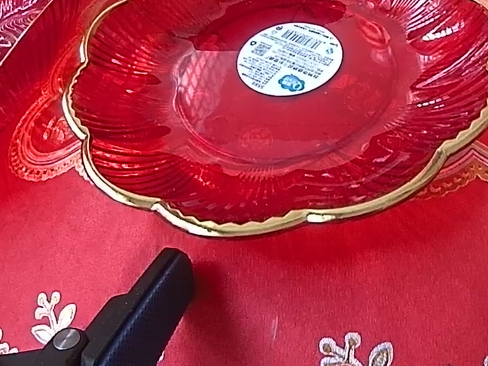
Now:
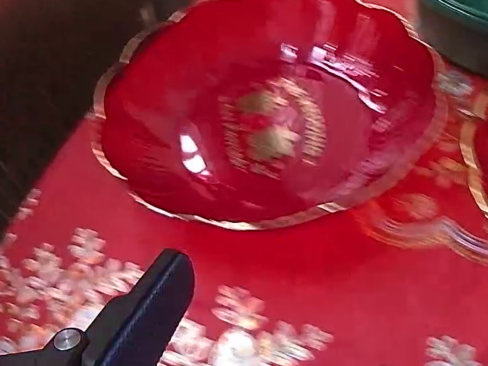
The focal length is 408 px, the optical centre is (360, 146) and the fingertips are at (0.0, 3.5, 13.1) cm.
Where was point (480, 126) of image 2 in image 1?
[115, 10]
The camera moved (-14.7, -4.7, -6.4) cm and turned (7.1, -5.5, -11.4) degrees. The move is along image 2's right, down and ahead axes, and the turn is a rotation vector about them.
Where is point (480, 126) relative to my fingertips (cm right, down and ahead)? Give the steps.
Same point in image 1: (115, 10)
Lens distortion: too large to triangulate
Estimated depth ≈ 22.7 cm
Right of the camera ≈ 6.9 cm
Down from the camera ≈ -1.1 cm
Offset = (right, down, depth) - fingertips = (6.9, -1.1, 22.7) - (0.0, 3.5, 13.1) = (6.9, -4.6, 9.6) cm
Between the fingers? no
